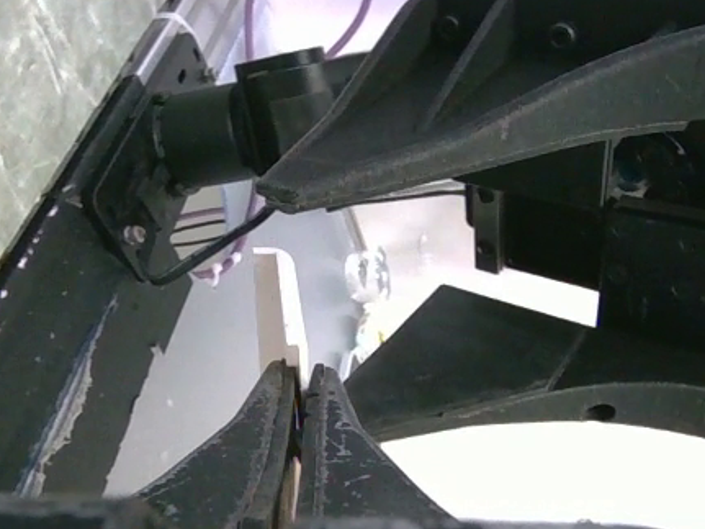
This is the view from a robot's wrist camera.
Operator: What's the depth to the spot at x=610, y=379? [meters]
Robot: It's about 0.19 m away.
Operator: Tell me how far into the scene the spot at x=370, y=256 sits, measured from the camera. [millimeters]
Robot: Its depth is about 869 mm.
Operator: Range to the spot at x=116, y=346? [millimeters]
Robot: 397 mm, roughly.
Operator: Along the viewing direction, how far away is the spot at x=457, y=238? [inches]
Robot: About 35 in.
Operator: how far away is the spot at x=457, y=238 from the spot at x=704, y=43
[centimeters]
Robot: Roughly 74 cm in a straight line.
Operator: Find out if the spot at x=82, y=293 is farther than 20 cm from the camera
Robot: yes
